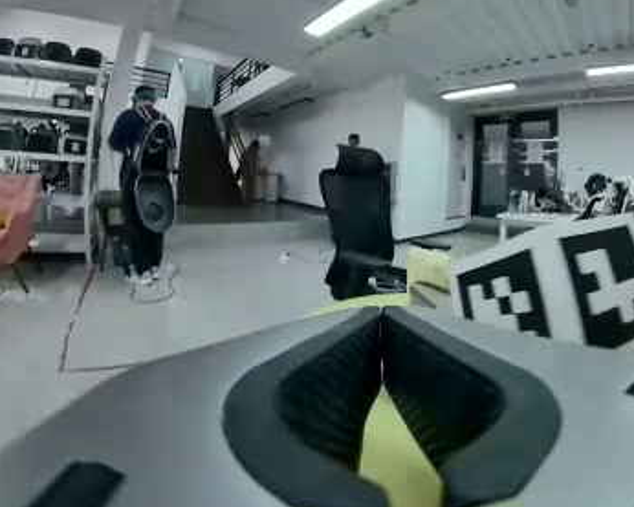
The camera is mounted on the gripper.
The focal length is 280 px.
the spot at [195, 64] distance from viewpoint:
6.47 m.
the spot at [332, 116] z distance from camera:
4.55 m.
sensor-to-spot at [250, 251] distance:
3.55 m.
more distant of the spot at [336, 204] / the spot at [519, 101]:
The spot at [519, 101].
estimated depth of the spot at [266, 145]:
6.16 m.
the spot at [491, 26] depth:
1.86 m.
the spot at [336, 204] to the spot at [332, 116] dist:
3.91 m.
